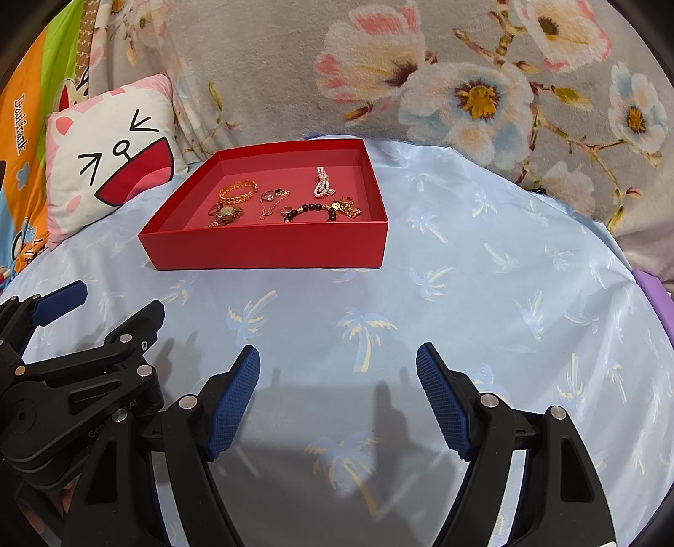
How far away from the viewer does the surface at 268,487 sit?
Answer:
10.1 centimeters
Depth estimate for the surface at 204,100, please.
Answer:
39.5 centimeters
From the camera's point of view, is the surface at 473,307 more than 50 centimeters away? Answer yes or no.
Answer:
no
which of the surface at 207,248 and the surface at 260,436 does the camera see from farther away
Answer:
the surface at 207,248
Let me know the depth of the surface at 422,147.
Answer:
36.2 centimeters
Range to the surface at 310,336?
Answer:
18.1 centimeters
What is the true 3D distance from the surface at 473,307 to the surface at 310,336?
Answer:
13.6 centimeters
